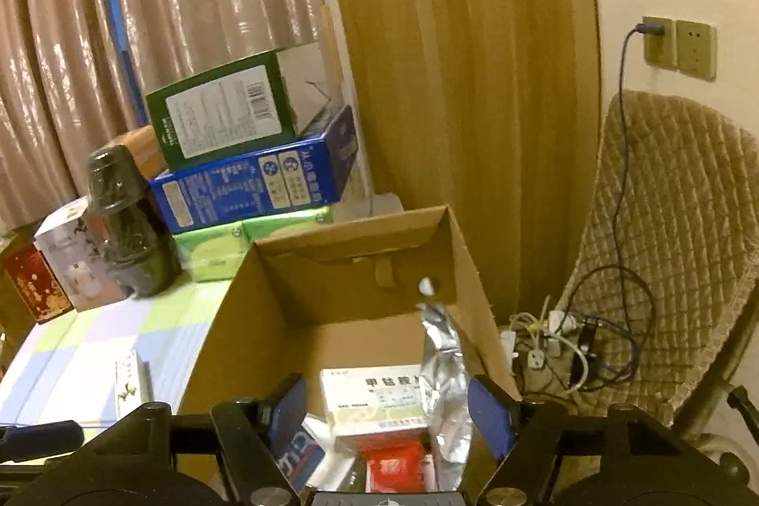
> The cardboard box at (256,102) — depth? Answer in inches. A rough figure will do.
17 in
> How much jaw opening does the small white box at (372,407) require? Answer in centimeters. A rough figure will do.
7 cm
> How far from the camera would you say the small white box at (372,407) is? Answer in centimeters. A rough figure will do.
30 cm
